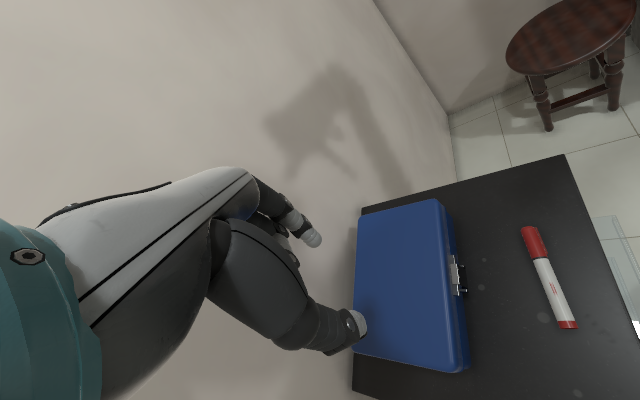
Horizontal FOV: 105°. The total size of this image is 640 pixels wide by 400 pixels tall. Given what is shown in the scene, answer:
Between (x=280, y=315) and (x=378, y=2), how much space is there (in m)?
1.435

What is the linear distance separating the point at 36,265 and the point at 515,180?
0.536 meters

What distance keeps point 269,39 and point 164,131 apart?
351 millimetres

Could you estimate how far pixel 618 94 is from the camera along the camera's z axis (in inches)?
38.59

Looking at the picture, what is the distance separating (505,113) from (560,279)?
4.577 feet

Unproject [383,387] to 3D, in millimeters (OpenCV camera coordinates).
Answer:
(111, 329, 432)

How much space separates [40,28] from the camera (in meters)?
0.278

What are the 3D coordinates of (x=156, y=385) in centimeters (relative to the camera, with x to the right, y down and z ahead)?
(-18.2, 20.7, 27.5)

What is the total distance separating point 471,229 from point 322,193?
0.295m

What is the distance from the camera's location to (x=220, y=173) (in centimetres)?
10.9

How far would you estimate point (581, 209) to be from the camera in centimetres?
34.5

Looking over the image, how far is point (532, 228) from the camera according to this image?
363mm

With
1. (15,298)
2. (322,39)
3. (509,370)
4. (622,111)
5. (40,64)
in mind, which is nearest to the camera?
(15,298)

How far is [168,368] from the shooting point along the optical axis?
0.937 feet

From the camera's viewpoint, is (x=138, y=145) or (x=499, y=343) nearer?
(x=138, y=145)

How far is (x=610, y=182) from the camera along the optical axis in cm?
96.9

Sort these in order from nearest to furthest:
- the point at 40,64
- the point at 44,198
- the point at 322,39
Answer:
1. the point at 44,198
2. the point at 40,64
3. the point at 322,39

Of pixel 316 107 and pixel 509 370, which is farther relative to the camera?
pixel 316 107

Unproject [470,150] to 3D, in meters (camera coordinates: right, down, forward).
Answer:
(0.876, -0.288, 1.433)

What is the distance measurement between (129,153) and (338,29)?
768 mm

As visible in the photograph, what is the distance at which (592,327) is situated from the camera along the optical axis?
29.6 centimetres

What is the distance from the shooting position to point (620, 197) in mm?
934

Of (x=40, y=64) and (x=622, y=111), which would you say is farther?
(x=622, y=111)
